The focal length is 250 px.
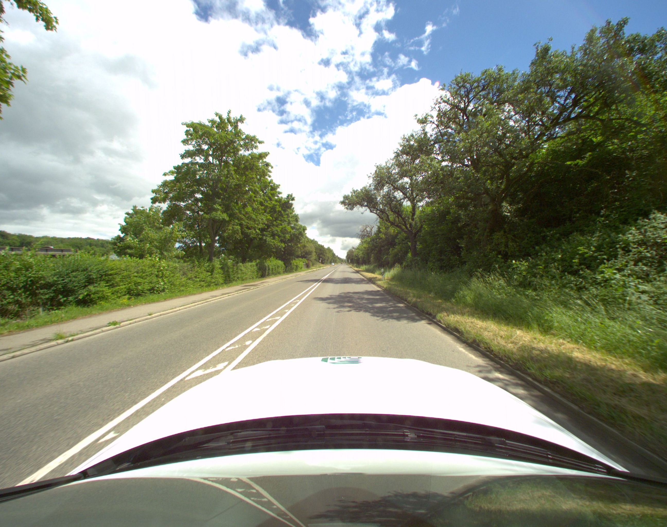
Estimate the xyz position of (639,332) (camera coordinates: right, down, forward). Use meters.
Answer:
(5.38, 1.24, 4.46)

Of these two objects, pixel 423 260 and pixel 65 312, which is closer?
pixel 65 312

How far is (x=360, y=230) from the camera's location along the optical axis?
47.1 meters

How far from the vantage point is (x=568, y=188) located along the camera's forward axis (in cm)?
1151

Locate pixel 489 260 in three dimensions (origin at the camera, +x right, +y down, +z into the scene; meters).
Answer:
(6.42, -0.06, 10.55)

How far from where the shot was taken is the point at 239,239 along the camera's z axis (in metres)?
26.8

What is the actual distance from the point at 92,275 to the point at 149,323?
5.09 m

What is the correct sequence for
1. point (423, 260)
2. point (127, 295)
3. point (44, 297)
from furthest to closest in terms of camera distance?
point (423, 260), point (127, 295), point (44, 297)

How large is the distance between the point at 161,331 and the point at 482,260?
1204 cm

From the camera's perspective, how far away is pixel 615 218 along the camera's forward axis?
8147 mm

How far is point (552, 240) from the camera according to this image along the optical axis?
9.00m

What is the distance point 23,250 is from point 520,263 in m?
18.3

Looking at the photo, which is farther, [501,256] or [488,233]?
[501,256]

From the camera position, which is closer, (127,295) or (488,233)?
(488,233)

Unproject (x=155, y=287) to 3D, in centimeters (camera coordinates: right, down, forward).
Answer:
(-981, 134, 1337)

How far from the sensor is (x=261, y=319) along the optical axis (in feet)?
22.7

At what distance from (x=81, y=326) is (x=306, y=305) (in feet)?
21.2

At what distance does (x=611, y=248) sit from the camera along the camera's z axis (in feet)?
23.3

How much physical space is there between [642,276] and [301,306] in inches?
368

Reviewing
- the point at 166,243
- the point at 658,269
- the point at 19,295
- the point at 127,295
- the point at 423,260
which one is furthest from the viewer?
the point at 423,260

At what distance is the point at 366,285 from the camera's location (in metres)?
17.1

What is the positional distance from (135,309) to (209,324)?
5128 mm

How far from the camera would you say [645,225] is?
6.62 meters
